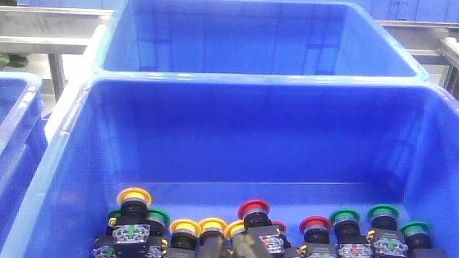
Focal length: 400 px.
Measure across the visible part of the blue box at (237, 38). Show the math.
Physical size ≈ 42.7 cm
Endpoints: (105, 34), (399, 45)
Size in the image = sqrt((399 - 105)^2 + (45 - 34)^2) = 294 px
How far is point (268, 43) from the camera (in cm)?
77.7
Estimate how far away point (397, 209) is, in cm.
55.3
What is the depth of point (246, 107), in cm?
49.4
